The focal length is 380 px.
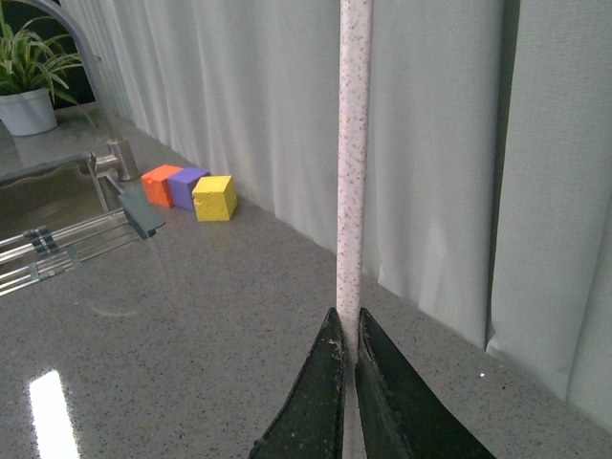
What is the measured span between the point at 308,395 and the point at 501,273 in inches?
12.15

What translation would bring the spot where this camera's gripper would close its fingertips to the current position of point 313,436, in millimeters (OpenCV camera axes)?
(-7, 10, -40)

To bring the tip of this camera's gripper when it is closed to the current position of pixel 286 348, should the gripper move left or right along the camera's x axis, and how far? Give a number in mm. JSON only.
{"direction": "left", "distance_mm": 30}

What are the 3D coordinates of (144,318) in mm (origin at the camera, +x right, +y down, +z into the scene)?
(-209, 110, 491)

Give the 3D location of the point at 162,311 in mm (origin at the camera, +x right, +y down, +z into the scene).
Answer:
(-190, 102, 500)

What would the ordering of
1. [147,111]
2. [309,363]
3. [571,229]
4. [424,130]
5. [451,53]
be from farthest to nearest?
[147,111], [424,130], [451,53], [571,229], [309,363]

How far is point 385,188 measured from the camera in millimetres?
443

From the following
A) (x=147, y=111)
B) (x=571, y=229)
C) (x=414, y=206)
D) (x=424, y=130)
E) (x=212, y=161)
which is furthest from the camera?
(x=147, y=111)

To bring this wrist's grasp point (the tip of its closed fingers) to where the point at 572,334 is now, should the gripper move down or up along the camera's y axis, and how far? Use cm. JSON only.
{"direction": "down", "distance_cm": 6.4}

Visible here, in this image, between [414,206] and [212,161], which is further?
[212,161]

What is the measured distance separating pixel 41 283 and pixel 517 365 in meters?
0.652

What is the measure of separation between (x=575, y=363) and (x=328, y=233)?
1.088 feet

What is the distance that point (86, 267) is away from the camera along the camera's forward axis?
23.91 inches

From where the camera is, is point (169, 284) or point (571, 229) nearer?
point (571, 229)

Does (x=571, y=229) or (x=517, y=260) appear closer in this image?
(x=571, y=229)

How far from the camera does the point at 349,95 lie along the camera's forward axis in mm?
77

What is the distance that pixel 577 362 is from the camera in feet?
1.139

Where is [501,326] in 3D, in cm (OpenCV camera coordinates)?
(18.7, 8.9, 36.3)

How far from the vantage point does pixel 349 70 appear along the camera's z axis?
3.00 inches

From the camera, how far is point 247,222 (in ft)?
2.245

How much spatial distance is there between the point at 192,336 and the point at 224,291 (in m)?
0.084

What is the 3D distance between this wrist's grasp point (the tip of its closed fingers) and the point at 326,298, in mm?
401

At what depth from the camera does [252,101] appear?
23.16 inches

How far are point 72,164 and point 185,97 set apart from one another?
0.381 meters

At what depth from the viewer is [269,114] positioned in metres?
0.567

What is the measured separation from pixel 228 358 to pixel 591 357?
1.161 feet

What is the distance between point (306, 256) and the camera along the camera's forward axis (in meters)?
0.578
